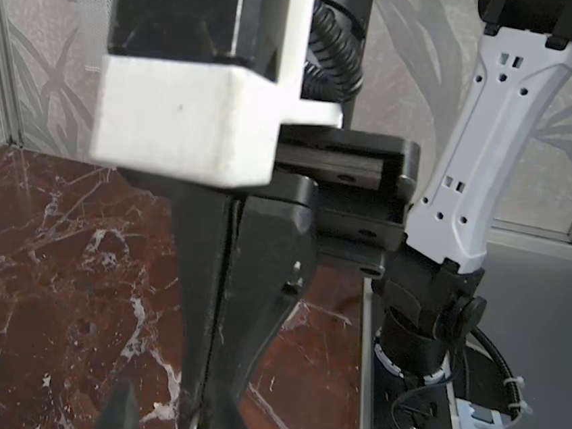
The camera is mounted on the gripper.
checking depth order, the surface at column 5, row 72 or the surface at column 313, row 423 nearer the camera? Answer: surface at column 313, row 423
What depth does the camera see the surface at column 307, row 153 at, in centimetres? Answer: 15.9
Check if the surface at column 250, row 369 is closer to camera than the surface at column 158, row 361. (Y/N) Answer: Y
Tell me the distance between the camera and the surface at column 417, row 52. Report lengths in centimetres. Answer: 70.8
